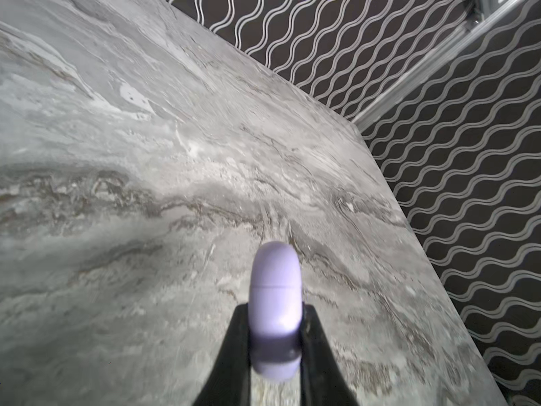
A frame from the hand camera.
1. what depth is pixel [540, 254] at
Tell me briefly.
That's 18.0 in.
2. Guess how far pixel [184, 317] is from the lens. Tell me briefly.
6.5 in from the camera.
3. Along the viewing direction, how far away is pixel [221, 360]? Tell me briefly.
Close to 2.8 in.
4. closer one? pixel [277, 186] / pixel [222, 373]
Tell me briefly.
Closer: pixel [222, 373]
5. Check whether the distance from the camera to pixel [154, 89] is below 6.4 in.
No.
6. What is the distance between the camera and pixel [365, 71]? Tell me briefly.
The camera is 24.1 in from pixel [365, 71].
